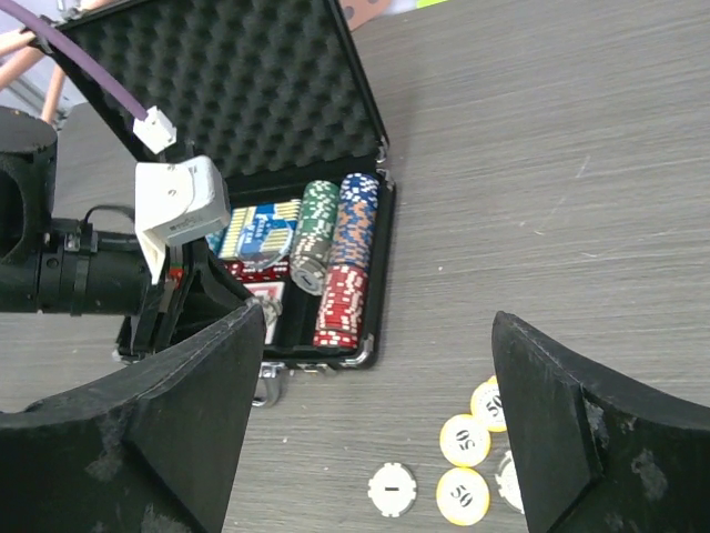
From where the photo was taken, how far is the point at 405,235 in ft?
1.59

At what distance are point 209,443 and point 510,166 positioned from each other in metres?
0.43

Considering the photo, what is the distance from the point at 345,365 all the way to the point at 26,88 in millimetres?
876

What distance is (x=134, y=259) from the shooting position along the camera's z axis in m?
0.32

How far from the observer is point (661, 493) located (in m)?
0.06

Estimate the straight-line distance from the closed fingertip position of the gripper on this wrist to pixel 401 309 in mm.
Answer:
303

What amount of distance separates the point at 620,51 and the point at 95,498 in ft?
1.91

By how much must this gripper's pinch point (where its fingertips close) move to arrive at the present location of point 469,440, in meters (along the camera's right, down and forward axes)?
(0.084, 0.118, 0.218)

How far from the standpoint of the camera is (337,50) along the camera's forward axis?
16.58 inches

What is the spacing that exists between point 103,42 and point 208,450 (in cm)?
48.3

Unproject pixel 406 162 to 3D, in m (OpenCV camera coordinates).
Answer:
(0.058, -0.115, 0.530)

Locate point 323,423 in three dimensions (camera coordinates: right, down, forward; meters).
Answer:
(-0.027, 0.139, 0.427)

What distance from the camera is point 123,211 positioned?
0.67 m

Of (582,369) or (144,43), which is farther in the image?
(144,43)

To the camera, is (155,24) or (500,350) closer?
(500,350)

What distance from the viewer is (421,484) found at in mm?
371

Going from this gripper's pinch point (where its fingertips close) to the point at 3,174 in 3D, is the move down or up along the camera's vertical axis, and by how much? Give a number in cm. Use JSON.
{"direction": "up", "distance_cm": 6.5}

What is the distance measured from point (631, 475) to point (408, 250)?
16.29 inches

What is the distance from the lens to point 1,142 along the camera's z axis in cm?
25.7

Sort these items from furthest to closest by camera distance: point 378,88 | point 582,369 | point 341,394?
point 378,88 > point 341,394 > point 582,369

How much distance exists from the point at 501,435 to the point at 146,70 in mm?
468

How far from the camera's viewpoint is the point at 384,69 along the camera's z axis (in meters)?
0.62

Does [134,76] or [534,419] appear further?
[134,76]

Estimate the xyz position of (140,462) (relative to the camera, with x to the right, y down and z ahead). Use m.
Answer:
(-0.035, 0.032, 0.079)

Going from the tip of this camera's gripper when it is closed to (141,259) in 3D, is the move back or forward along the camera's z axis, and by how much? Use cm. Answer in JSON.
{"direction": "forward", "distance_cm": 17.2}

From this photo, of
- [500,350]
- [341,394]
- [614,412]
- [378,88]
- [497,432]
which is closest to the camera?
[614,412]

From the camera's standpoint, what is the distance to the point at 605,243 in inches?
15.68
